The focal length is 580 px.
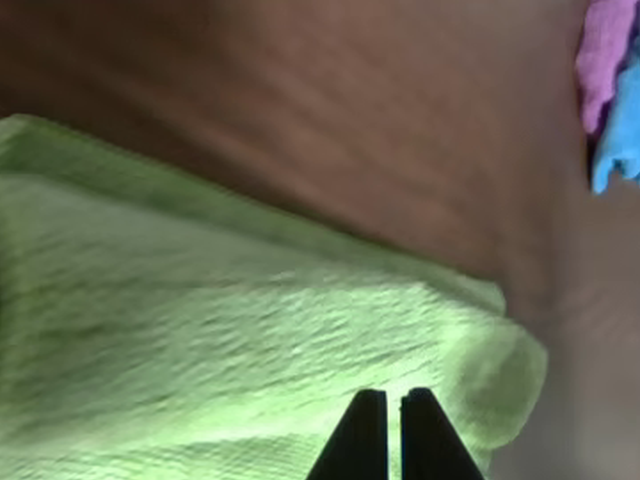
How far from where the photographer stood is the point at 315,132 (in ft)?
0.700

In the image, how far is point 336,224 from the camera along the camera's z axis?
22.9cm

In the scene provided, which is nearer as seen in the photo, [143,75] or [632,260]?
[143,75]

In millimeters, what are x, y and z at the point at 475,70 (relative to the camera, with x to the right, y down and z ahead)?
(81, -88, 288)

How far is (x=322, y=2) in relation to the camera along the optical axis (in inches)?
8.09

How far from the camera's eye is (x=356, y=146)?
23.1cm

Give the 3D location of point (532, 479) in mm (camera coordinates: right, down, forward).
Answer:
(161, 181, 429)

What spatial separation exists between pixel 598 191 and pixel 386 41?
0.278 meters

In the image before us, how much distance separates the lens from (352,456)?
7.1 centimetres

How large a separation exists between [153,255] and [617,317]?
53.0cm

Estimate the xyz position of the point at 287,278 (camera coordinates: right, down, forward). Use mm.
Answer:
(-9, 11, 175)

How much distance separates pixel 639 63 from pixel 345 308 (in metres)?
0.322

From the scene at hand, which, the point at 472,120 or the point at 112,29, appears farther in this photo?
the point at 472,120

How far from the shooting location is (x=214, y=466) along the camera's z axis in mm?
179

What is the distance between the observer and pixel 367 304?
7.71 inches

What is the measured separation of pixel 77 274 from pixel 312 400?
0.083 m

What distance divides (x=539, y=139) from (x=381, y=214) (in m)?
0.165

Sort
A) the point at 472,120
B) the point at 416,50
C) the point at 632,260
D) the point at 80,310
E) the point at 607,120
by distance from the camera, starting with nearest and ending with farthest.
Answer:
the point at 80,310, the point at 416,50, the point at 472,120, the point at 607,120, the point at 632,260

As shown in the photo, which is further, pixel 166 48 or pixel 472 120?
pixel 472 120

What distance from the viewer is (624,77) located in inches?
14.74

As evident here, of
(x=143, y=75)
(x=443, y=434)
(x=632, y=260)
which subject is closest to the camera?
(x=443, y=434)

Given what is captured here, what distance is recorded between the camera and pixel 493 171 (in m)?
0.317

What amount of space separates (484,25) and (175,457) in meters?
0.245
